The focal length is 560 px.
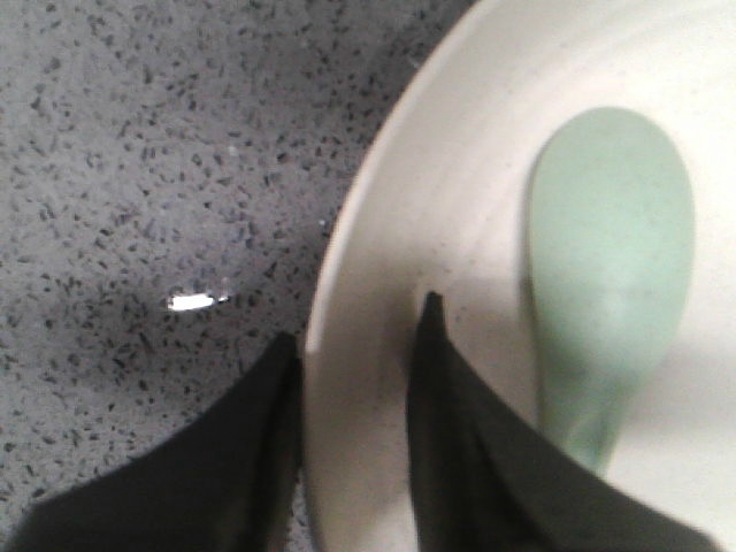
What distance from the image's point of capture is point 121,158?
12.9cm

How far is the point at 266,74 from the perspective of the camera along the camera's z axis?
0.129 meters

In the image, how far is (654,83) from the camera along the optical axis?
0.397 feet

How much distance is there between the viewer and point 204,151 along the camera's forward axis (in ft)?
0.425

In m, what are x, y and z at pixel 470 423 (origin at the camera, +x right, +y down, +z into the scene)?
(0.014, 0.025, 0.080)

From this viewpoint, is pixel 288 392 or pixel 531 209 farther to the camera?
pixel 531 209

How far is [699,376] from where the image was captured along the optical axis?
133 mm

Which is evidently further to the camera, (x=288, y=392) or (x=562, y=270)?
(x=562, y=270)

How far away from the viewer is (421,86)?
104 millimetres

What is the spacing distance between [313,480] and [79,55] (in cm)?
10.4

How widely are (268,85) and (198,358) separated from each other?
65mm

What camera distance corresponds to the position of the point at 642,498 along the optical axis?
0.451 feet

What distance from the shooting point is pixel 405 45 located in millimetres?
129

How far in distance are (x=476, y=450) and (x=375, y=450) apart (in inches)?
1.76

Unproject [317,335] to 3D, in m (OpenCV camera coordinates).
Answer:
(-0.009, 0.016, 0.104)

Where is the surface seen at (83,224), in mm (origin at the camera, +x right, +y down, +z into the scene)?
(-66, -6, 130)

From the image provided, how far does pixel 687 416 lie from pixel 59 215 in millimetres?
154

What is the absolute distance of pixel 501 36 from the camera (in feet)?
0.344

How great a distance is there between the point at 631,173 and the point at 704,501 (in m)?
0.082

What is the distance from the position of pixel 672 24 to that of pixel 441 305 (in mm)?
75
